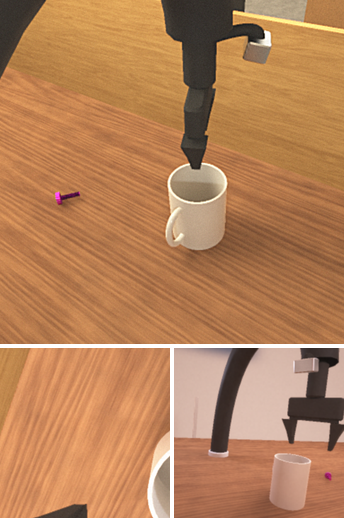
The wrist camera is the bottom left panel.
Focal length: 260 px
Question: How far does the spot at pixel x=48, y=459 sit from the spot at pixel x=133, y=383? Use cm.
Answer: 13.5cm.

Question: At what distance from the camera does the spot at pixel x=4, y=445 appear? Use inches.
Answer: 13.5in.

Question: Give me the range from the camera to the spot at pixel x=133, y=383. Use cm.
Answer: 28.9cm.

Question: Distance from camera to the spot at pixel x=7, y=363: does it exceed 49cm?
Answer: Yes.

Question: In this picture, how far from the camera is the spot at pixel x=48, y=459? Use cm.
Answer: 32.8cm.

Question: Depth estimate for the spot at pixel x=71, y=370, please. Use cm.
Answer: 30.7cm.

